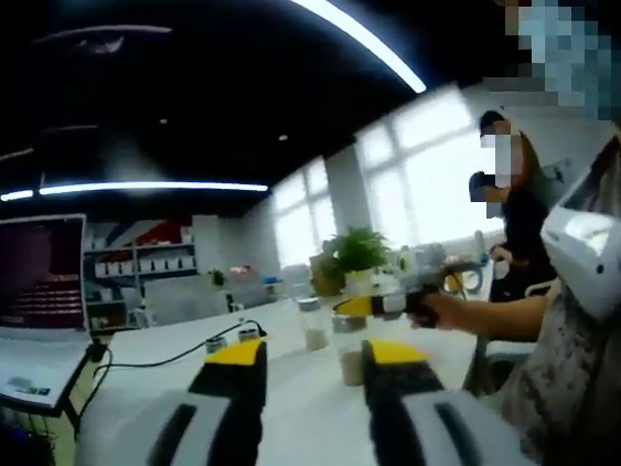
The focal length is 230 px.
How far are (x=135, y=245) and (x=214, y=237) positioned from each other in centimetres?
197.4

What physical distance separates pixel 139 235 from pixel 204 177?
2.10 meters

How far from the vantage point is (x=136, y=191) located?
3.78 metres

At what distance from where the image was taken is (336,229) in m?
3.49

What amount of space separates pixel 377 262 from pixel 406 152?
6.548 feet

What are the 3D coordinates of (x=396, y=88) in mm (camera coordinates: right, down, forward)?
(1127, -1922, 2470)

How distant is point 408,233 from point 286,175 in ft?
9.03

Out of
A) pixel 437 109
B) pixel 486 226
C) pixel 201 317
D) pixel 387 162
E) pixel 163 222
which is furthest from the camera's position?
pixel 163 222

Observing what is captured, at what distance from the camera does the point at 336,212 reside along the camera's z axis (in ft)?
11.43

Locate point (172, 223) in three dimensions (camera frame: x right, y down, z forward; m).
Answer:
(-3.216, -0.240, 4.684)

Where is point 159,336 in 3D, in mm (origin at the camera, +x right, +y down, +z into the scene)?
(-632, 421, 734)

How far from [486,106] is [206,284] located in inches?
126.36

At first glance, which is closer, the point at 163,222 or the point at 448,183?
the point at 448,183

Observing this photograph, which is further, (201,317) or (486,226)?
(486,226)

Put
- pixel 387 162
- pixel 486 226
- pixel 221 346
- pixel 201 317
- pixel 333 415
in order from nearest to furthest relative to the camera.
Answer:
pixel 333 415 < pixel 221 346 < pixel 201 317 < pixel 486 226 < pixel 387 162

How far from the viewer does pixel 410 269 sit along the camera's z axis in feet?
1.11

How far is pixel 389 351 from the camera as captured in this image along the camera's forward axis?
0.09m

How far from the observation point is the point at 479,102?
5.706ft

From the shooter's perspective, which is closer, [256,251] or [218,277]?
[218,277]

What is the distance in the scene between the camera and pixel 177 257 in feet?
14.71

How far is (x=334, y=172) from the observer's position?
137.69 inches

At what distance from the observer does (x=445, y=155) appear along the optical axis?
219.2cm

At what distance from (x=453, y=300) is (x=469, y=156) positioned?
7.962 feet
